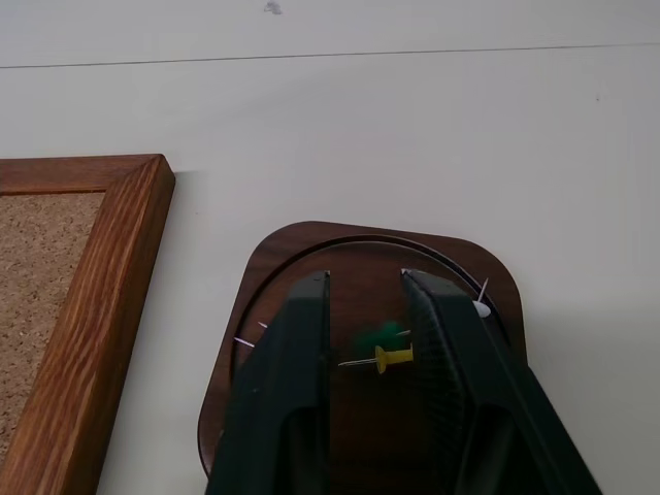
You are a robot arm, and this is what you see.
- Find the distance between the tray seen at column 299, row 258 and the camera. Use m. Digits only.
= 0.145
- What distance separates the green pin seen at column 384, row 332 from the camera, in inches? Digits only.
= 4.9
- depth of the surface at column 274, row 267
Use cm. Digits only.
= 14.2
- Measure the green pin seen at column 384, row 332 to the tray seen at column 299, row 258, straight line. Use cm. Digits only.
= 4.1
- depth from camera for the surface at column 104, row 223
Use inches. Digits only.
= 5.7
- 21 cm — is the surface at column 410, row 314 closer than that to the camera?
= Yes.
